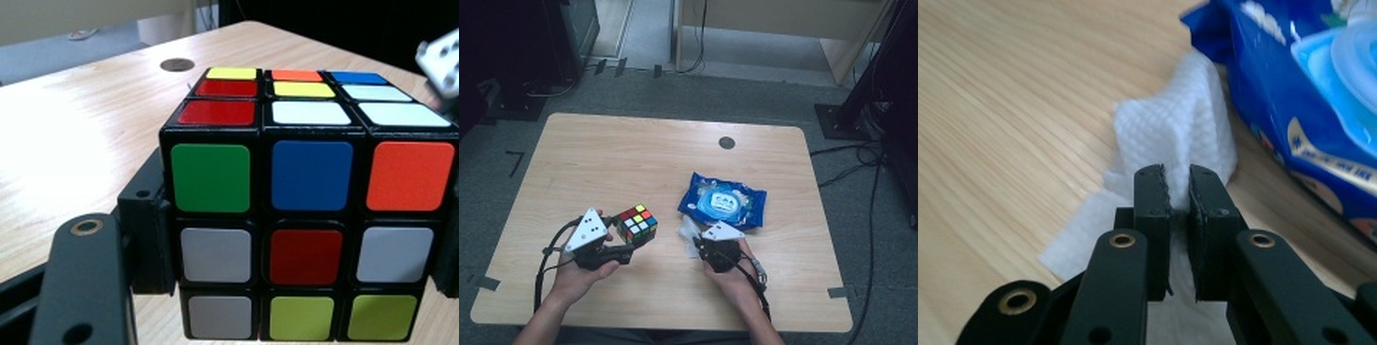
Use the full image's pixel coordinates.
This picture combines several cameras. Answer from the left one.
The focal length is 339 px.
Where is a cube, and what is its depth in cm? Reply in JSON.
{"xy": [302, 205], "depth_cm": 7.3}
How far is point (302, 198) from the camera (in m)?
0.072
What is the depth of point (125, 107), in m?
0.388
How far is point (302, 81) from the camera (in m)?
0.098
